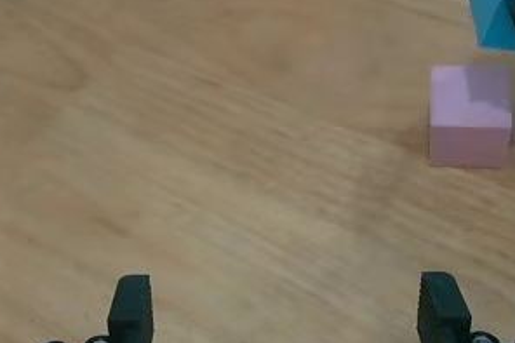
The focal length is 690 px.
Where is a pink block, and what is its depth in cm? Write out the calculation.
Location: (468, 94)
Edges: (470, 67), (470, 166)
Apparent span = 166 - 67 = 99 px
True span ≈ 4.1 cm
Distance = focal length · true span / apparent span = 690 · 4.1 / 99 = 28.6 cm
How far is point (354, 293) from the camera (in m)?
0.26
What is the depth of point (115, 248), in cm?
29.3
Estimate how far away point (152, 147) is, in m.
0.32
